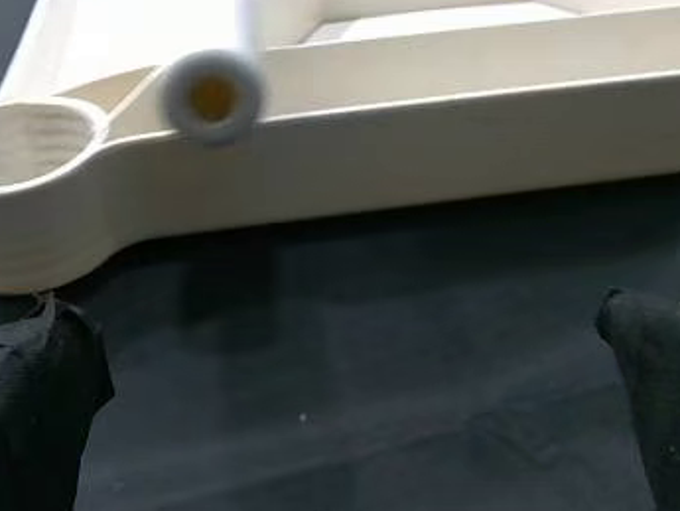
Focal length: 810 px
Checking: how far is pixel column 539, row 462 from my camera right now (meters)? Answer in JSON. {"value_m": 0.164}
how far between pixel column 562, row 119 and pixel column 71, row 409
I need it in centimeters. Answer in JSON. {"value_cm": 17.1}
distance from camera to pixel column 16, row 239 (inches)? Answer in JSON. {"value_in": 8.1}
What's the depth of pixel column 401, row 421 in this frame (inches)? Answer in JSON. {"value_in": 6.8}
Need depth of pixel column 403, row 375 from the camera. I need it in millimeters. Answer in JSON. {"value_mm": 184}
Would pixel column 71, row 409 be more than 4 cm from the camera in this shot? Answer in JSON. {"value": true}
